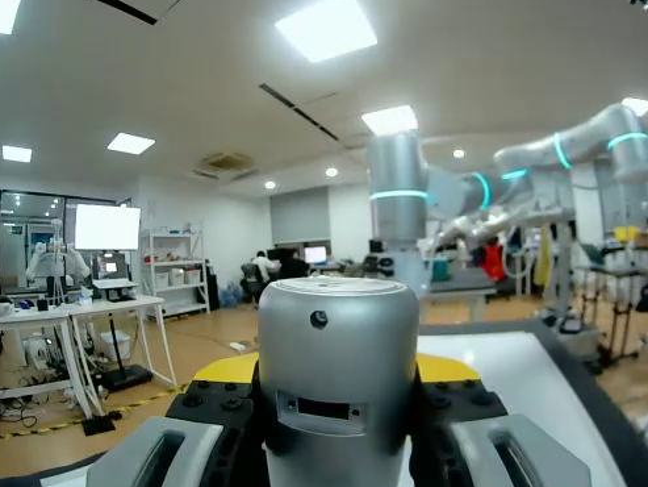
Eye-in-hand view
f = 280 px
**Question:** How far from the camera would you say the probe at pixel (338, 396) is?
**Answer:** 6.8 centimetres

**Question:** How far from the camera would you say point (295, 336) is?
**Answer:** 7.3 centimetres

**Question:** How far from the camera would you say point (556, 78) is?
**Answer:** 175.4 centimetres

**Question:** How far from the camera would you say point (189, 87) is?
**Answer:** 216.1 centimetres

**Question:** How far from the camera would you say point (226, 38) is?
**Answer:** 162.6 centimetres

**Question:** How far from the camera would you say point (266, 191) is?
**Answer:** 580.6 centimetres

